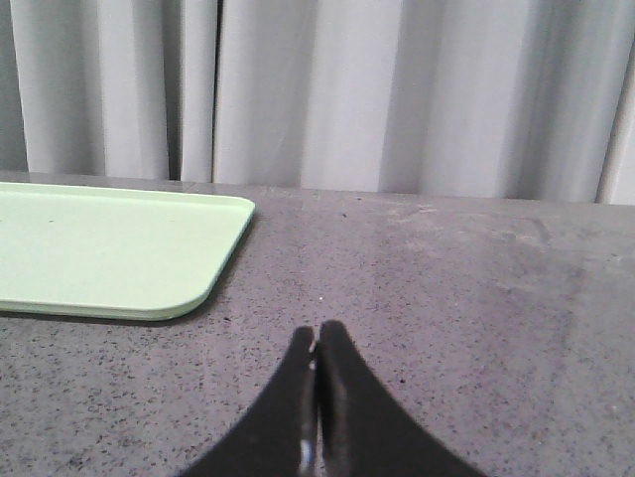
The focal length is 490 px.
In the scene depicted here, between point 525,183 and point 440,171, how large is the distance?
11.7 cm

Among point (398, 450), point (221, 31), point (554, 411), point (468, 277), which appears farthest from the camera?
point (221, 31)

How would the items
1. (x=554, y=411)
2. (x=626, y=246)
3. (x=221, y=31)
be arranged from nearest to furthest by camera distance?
(x=554, y=411)
(x=626, y=246)
(x=221, y=31)

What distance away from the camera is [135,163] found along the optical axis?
2.182ft

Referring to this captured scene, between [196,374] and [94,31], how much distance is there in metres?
0.500

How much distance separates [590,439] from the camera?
0.798 feet

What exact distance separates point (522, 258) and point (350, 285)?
183 millimetres

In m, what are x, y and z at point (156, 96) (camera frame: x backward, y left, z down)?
(-0.631, 0.203, -0.167)

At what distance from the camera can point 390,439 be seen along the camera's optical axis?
0.223ft

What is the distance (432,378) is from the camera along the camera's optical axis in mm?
283

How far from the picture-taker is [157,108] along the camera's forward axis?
0.636 metres

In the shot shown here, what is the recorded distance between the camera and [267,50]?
0.602 metres

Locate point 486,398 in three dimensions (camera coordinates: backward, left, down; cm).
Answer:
(-26.8, -9.4, 9.4)

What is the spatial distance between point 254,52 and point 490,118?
12.14 inches

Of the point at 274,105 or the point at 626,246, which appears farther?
the point at 274,105

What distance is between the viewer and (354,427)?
2.82 inches

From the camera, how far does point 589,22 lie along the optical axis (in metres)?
0.583

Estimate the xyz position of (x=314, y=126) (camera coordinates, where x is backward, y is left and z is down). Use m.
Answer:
(-0.637, 0.001, -0.130)

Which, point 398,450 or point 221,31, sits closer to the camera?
point 398,450

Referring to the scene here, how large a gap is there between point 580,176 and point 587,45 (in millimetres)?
163

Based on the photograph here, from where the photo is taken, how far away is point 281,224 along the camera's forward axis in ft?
1.725

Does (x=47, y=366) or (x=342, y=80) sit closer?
(x=47, y=366)

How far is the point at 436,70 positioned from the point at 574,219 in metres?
0.245
